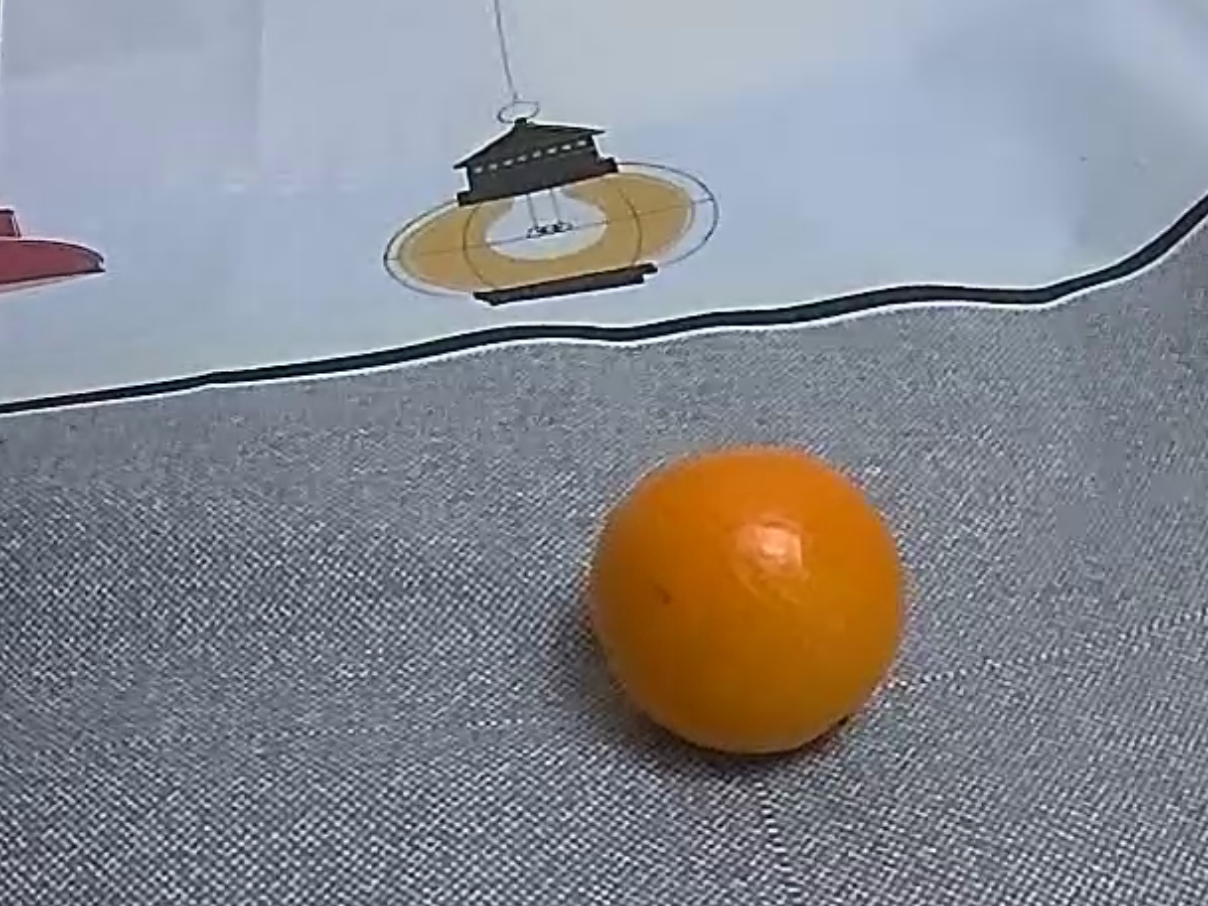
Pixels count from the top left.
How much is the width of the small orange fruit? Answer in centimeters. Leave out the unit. 3.9
